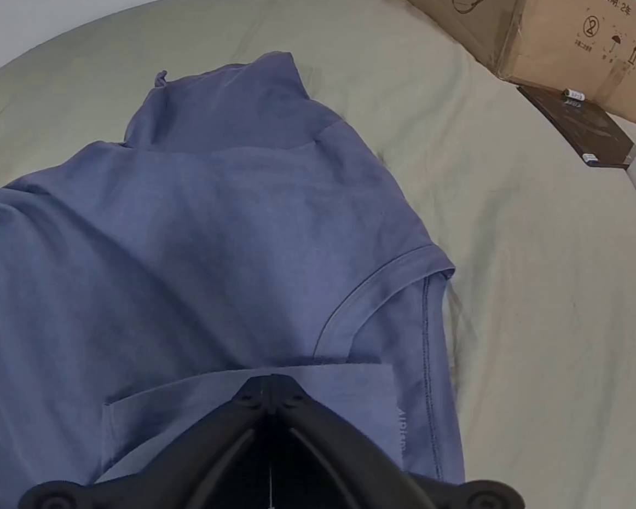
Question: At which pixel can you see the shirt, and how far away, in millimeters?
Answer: (140,241), 189 mm

